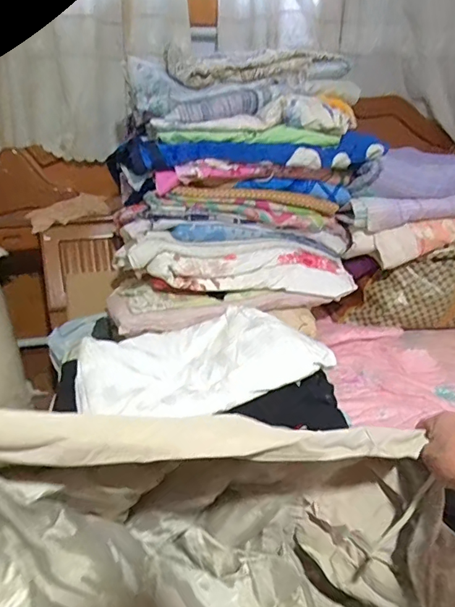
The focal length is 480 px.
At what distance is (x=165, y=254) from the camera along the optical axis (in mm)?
1204

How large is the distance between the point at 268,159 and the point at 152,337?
53.1 centimetres

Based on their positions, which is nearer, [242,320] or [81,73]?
[242,320]

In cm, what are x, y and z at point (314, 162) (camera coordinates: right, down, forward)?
(22.6, -36.6, 124.4)

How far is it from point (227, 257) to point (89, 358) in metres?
0.457

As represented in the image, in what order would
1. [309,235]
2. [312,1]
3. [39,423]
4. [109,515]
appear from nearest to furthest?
1. [39,423]
2. [109,515]
3. [309,235]
4. [312,1]

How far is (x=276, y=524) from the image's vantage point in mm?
582

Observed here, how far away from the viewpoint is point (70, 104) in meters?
1.637

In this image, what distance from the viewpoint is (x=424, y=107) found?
6.721 ft

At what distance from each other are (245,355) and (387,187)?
2.148ft

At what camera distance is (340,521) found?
0.574 m

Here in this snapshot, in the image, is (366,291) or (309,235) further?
(366,291)

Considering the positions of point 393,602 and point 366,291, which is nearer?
point 393,602

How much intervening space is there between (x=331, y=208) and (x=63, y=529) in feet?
3.726

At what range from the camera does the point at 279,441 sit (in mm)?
390

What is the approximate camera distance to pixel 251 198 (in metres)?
1.244

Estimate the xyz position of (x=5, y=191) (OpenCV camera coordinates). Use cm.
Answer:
(-78.3, -39.3, 168.7)

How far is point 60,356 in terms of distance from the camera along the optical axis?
1.485m

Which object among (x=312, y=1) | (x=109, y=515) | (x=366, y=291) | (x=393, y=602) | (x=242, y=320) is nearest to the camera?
(x=109, y=515)

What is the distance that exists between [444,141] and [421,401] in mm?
1442

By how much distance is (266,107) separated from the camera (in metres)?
1.194

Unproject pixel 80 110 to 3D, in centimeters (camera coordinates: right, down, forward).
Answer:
(-50.7, -66.3, 164.7)

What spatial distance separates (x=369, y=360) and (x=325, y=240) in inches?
14.39
